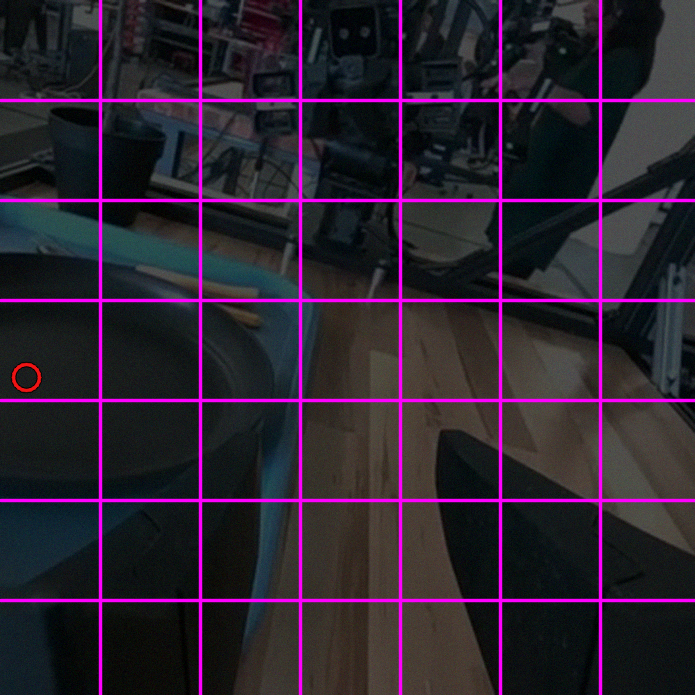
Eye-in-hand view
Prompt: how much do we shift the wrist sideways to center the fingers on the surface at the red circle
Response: left 17.9 centimeters

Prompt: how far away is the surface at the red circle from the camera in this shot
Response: 38.2 centimeters

